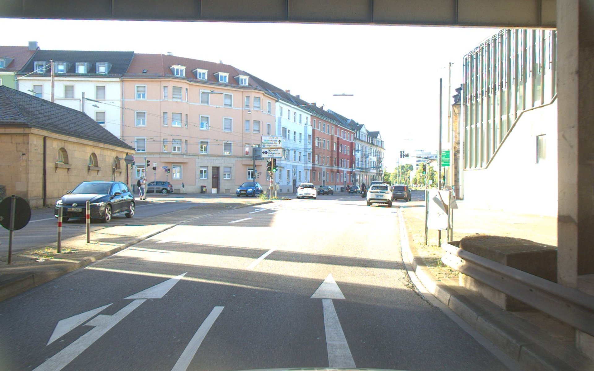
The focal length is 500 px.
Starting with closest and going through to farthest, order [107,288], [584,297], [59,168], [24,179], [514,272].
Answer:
[584,297], [514,272], [107,288], [24,179], [59,168]

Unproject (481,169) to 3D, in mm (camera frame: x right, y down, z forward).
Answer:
(10996, -770, 30576)

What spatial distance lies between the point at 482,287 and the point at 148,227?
39.2ft

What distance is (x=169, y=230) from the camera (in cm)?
1537

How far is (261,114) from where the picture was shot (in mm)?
75767

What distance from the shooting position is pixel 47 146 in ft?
80.1

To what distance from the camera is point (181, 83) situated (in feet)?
222

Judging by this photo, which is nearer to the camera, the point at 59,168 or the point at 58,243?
the point at 58,243

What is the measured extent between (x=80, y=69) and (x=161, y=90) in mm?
11445

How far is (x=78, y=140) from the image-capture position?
27.8 m

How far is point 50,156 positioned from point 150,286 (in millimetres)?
20532

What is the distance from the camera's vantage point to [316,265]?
9.14 m

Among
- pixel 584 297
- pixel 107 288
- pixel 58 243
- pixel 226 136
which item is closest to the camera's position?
pixel 584 297

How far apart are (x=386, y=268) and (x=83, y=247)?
683cm

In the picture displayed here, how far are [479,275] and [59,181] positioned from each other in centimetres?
2458

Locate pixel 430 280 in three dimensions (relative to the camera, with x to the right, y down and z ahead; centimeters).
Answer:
(199, 146, 776)

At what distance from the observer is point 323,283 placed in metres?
7.63

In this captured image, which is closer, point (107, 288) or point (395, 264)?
point (107, 288)

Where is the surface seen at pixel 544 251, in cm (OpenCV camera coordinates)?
(272, 74, 559)

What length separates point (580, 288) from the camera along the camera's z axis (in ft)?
13.9

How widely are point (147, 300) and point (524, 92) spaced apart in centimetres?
2376

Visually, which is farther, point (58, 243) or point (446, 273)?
point (58, 243)

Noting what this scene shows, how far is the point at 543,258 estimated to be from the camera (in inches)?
221
